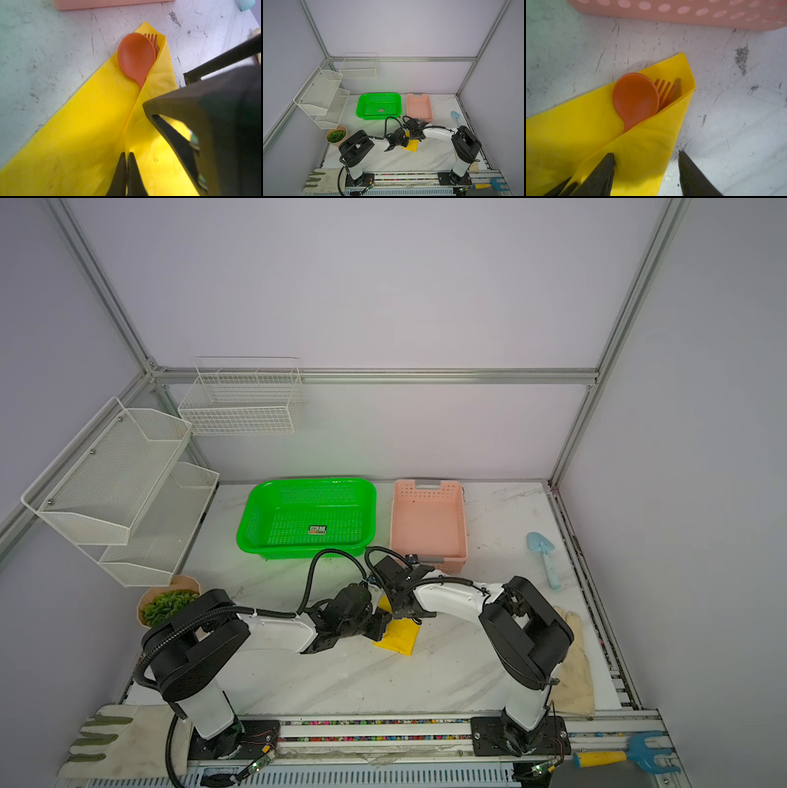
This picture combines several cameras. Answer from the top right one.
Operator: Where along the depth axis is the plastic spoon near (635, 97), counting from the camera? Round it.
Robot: ~9 cm
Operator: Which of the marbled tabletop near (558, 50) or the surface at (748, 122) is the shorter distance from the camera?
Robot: The marbled tabletop near (558, 50)
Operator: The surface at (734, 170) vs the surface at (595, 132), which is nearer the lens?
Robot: The surface at (595, 132)
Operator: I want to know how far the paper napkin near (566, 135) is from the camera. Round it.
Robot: ~9 cm
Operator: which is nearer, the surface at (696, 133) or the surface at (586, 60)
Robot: The surface at (586, 60)
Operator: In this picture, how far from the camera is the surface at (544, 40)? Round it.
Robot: ~8 cm
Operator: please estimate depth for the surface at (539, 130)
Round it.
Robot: ~9 cm
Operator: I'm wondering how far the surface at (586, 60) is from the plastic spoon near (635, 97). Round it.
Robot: ~5 cm
